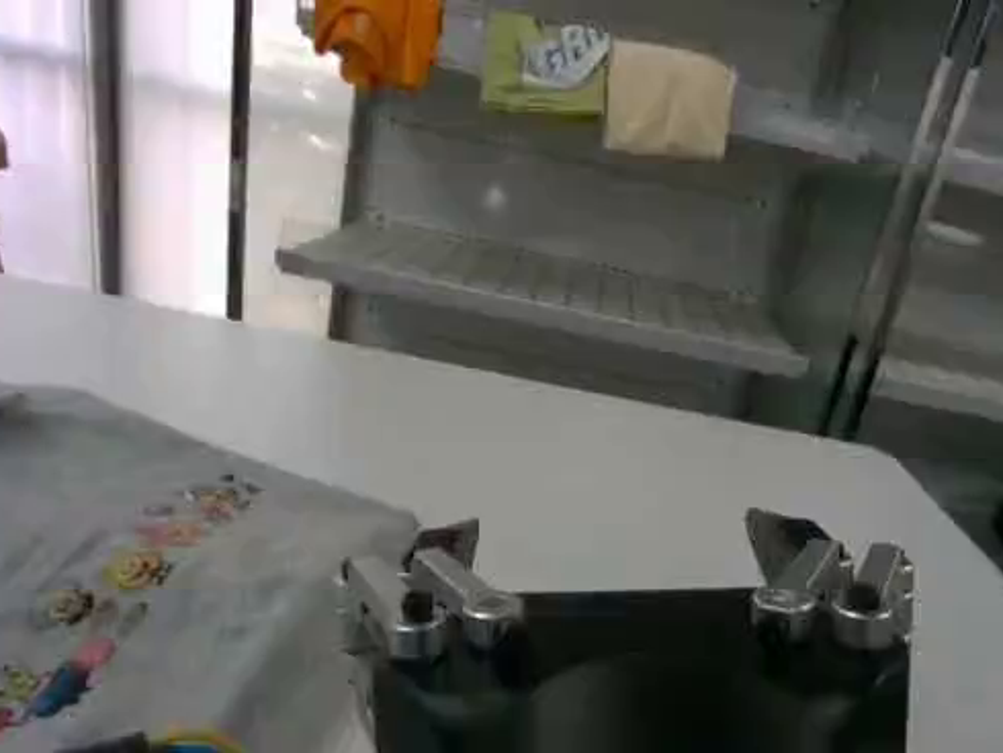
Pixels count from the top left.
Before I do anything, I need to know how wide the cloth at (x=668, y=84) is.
0.187 meters
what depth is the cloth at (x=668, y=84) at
1.021 meters
